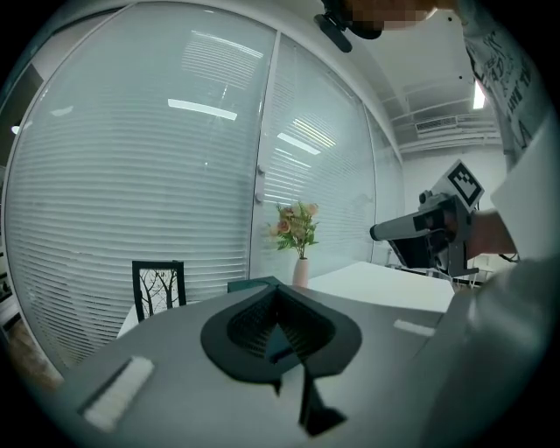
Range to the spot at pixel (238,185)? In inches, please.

About 16.1 in from the camera.

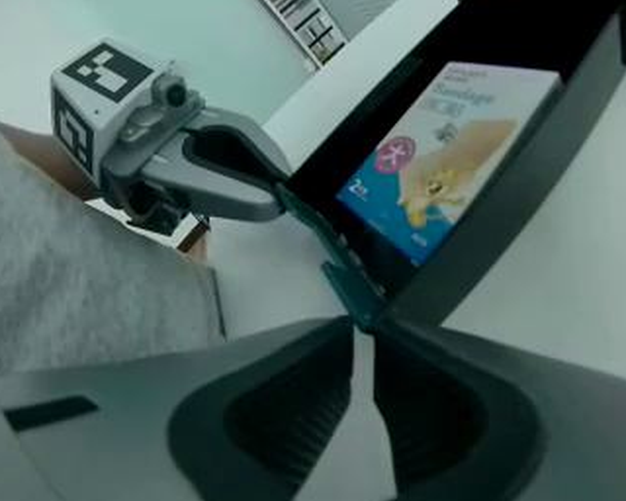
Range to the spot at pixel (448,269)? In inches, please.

About 5.0 in from the camera.

